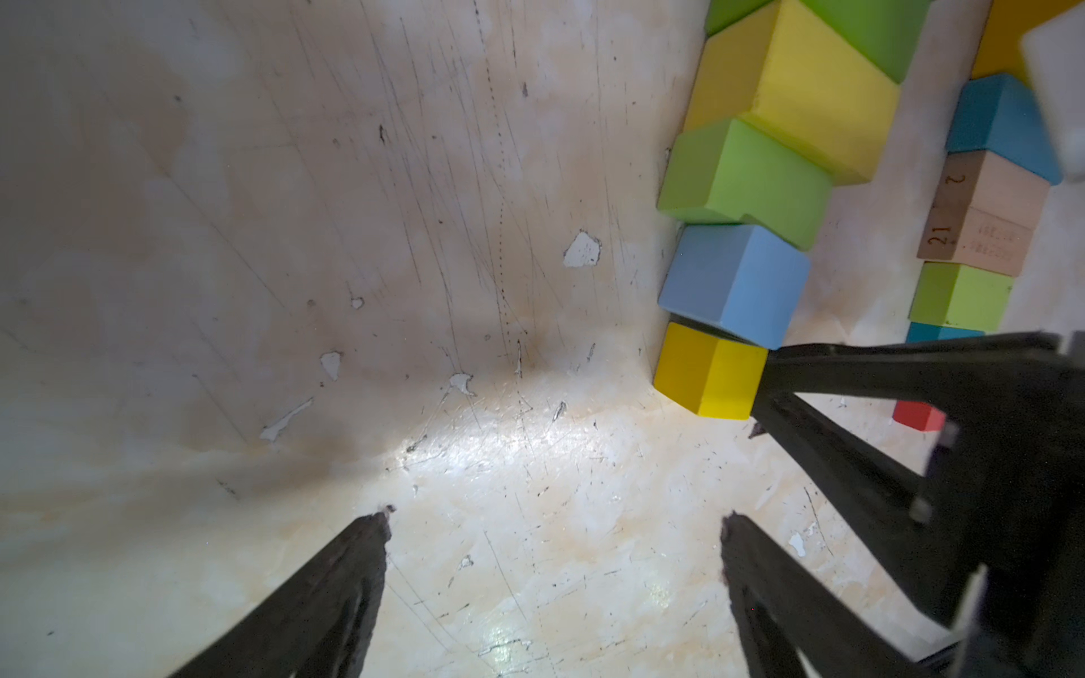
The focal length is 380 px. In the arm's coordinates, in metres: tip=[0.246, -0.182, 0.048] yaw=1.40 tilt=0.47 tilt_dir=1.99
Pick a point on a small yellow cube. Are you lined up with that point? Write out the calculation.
Small yellow cube: at (711, 376)
Where the gripper would land: (504, 462)
Gap right in the picture ≈ 0.063 m
Gap up in the picture ≈ 0.027 m
Picture right, in the arm's axes = (cos(yaw), sin(yaw)) = (cos(1.40), sin(1.40)) = (0.170, 0.985)
Picture up, in the arm's axes = (-sin(yaw), cos(yaw)) = (-0.985, 0.170)
Move = gap right * picture right + gap up * picture up = 0.063 * (0.170, 0.985) + 0.027 * (-0.985, 0.170) = (-0.016, 0.067) m
Goal = tip + move = (0.246, -0.182) + (-0.016, 0.067) = (0.230, -0.115) m
Distance to move = sqrt((-0.016)^2 + 0.067^2) = 0.069 m
Lined up (within 0.02 m)? 0.069 >= 0.02, so no
